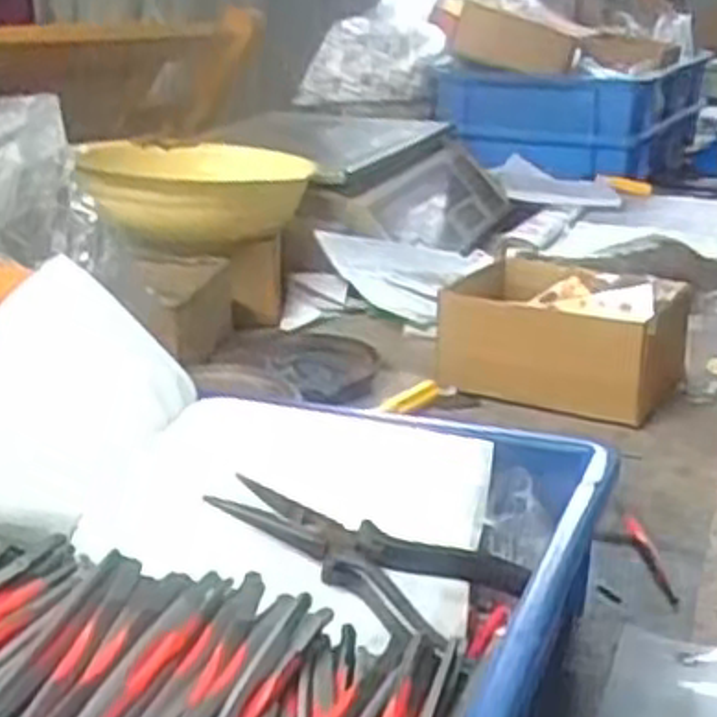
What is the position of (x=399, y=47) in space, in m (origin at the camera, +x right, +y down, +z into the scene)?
(0.051, -0.387, 1.400)

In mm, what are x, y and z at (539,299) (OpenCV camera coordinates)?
(132, -43, 816)

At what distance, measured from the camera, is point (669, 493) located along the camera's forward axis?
0.625m

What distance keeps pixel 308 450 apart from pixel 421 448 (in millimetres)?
53

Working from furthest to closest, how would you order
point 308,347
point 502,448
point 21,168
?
1. point 308,347
2. point 21,168
3. point 502,448

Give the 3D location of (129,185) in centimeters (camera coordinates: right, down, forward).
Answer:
(-16.4, -12.5, 82.2)

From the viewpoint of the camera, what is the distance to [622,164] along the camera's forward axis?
1403 mm

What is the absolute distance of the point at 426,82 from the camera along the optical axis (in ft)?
4.590

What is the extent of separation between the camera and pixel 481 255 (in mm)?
1084

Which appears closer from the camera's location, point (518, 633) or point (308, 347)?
point (518, 633)

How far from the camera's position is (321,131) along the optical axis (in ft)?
4.262

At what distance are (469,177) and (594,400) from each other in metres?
0.518

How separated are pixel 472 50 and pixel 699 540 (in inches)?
36.89

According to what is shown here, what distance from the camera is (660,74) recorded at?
1.424 metres

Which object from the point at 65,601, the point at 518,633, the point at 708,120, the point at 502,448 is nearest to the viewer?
the point at 518,633

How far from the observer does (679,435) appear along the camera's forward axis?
0.695 metres

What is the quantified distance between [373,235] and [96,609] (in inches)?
24.10

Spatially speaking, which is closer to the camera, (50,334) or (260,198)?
(50,334)

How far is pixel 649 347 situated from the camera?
0.693 m

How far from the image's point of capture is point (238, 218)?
0.856 meters

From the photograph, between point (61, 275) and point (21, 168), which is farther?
point (21, 168)

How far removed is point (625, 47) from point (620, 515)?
3.190ft

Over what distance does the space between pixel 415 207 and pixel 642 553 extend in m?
0.580
